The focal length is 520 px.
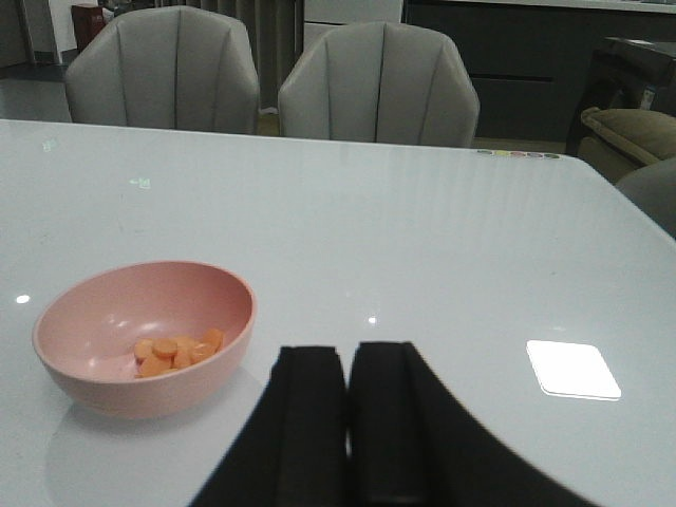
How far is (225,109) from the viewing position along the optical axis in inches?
50.60

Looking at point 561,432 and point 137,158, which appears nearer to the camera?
point 561,432

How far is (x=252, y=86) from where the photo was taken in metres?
1.230

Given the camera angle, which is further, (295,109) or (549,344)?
(295,109)

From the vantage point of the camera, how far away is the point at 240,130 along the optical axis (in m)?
1.262

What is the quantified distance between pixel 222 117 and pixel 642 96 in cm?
124.1

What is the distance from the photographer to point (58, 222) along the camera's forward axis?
1.890 feet

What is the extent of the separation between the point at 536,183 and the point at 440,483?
73.4 cm

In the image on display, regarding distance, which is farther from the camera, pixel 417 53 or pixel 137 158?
pixel 417 53

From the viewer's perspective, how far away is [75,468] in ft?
0.978

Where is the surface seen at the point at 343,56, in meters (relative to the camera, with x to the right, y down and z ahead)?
(0.020, -0.443, 1.254)

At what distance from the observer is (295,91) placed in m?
1.206

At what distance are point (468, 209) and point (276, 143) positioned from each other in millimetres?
367

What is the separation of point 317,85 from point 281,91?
9.1 centimetres

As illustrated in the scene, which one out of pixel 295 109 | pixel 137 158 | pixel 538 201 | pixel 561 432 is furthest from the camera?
pixel 295 109

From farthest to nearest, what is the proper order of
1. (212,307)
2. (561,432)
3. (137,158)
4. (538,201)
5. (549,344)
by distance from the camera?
(137,158)
(538,201)
(549,344)
(212,307)
(561,432)

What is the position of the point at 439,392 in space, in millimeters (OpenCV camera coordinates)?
(19, 27, 94)

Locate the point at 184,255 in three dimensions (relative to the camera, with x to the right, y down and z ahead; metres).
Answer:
(-0.151, 0.014, 0.522)

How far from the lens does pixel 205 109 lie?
132.8cm

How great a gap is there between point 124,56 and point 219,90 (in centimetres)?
25.4

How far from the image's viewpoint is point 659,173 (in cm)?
71.1

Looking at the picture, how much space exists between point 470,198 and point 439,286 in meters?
0.236

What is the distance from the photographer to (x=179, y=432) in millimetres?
323
